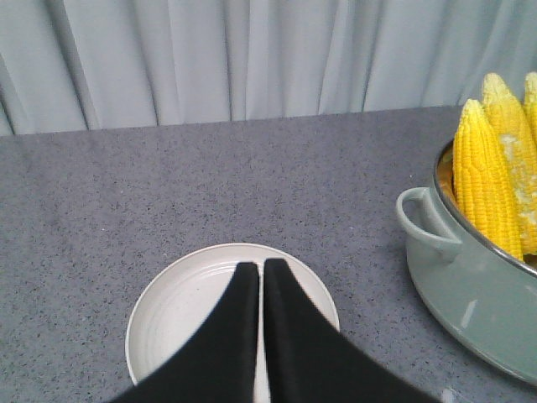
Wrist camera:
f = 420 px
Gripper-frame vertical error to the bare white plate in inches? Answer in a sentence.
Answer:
Seen from the wrist camera, the bare white plate sits off the gripper axis vertically, at 7.8 inches down.
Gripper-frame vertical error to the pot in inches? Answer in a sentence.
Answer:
Seen from the wrist camera, the pot sits off the gripper axis vertically, at 5.0 inches down.
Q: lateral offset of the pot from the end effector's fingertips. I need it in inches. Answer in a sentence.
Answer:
Laterally, the pot lies away from the gripper tips by 6.9 inches right.
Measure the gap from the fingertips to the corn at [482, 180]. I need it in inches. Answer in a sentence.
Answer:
Measured from the fingertips, the corn at [482, 180] is 12.5 inches away.
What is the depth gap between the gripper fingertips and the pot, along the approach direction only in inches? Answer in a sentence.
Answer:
Only counting the approach direction, the pot is forward of the fingertip plane by 6.9 inches.
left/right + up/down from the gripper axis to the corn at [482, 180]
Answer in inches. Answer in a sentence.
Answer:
In the tool frame, pointing the fingers straight at the corn at [482, 180] calls for a shift of 7.9 inches right and 2.4 inches down.
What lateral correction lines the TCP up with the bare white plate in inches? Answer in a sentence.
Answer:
The TCP must translate sideways to align with the bare white plate, by 3.1 inches left.
